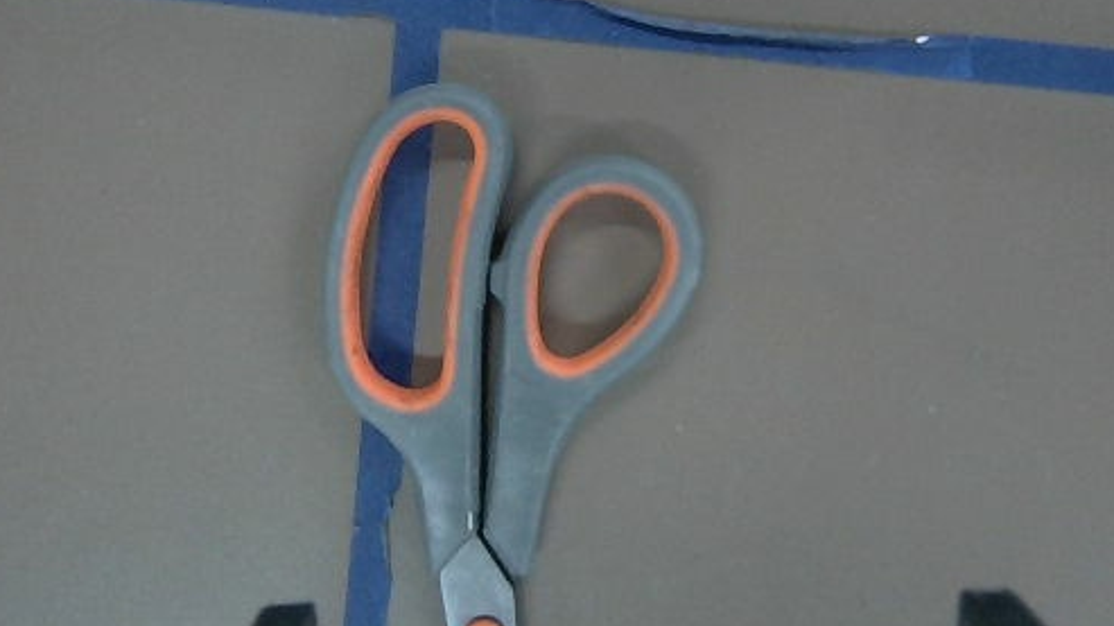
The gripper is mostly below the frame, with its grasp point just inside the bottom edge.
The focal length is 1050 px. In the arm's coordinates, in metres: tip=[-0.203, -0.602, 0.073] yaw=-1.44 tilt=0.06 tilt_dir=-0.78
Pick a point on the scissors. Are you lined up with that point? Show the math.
Scissors: pixel (439, 446)
Spot straight below the gripper: (593, 480)
Error right in the image ≈ -0.033 m
Error up in the image ≈ 0.011 m
Image right, in the arm's axes = (cos(yaw), sin(yaw)) = (cos(-1.44), sin(-1.44)) = (0.130, -0.991)
Image up, in the arm's axes = (-sin(yaw), cos(yaw)) = (0.991, 0.130)
Move = error right × image right + error up × image up = -0.033 × (0.130, -0.991) + 0.011 × (0.991, 0.130) = (0.007, 0.034) m
Goal = tip + move = (-0.203, -0.602) + (0.007, 0.034) = (-0.196, -0.568) m
Distance to move = √(0.007² + 0.034²) = 0.035 m
Lined up (within 0.02 m)? 0.035 ≥ 0.02, so no
